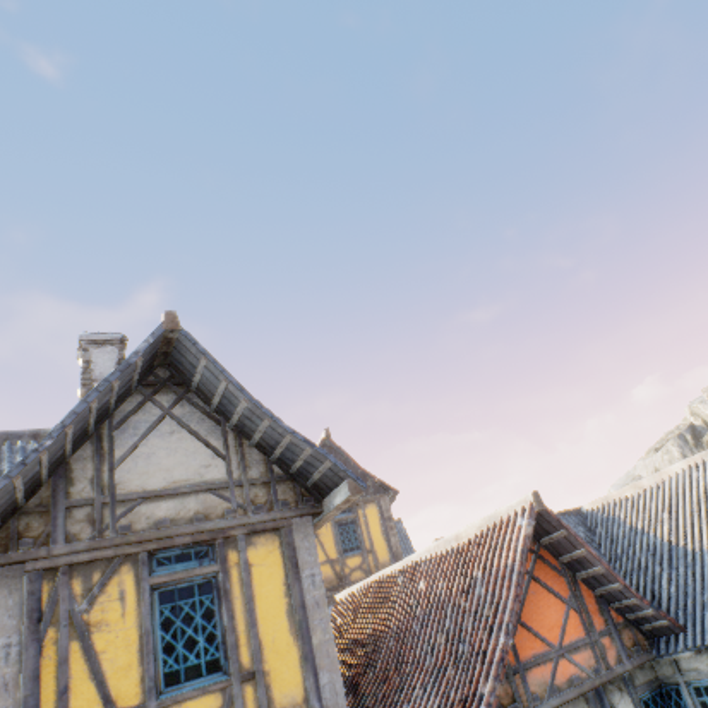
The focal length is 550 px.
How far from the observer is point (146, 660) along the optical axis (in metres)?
7.29

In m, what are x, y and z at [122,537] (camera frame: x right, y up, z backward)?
(-3.03, -2.47, -7.86)

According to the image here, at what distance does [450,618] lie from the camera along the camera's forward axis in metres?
9.41

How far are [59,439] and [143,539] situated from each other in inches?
69.2

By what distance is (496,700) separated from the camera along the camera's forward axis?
7.14m

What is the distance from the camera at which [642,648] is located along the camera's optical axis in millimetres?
9198

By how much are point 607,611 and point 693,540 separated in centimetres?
230

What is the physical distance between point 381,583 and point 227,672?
251 inches

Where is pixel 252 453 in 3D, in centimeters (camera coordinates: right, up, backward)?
(-157, -163, -923)

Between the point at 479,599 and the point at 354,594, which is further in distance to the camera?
the point at 354,594

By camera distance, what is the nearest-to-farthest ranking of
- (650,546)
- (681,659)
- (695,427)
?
(681,659) → (650,546) → (695,427)

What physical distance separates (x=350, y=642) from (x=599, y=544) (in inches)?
247

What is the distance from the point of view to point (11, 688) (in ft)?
22.2

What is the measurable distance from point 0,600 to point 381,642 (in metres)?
7.23

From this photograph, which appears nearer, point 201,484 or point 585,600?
point 201,484

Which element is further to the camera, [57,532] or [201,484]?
[201,484]

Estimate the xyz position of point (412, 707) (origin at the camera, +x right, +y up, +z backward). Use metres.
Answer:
(1.00, -5.74, -8.91)

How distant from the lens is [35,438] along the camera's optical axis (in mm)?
10954

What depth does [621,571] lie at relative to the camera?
36.6ft

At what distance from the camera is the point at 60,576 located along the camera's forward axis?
7441mm

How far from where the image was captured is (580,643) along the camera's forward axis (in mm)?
8749

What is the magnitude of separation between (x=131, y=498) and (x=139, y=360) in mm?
1924

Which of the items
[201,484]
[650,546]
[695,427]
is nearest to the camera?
[201,484]
